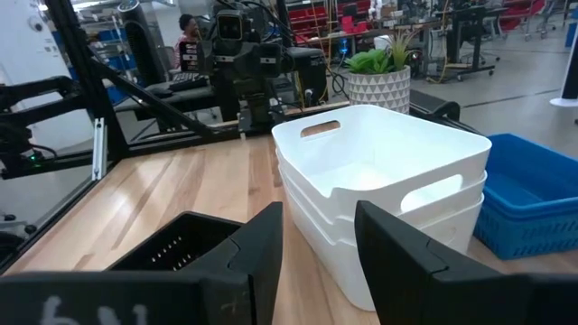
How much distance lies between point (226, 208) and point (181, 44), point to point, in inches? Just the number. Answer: 13
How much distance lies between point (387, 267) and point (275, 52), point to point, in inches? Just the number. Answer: 21
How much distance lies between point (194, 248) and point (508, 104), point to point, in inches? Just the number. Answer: 121
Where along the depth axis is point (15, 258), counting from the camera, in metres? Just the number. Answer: 0.39
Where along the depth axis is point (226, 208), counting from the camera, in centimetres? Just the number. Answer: 43
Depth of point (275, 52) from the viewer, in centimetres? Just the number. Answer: 55
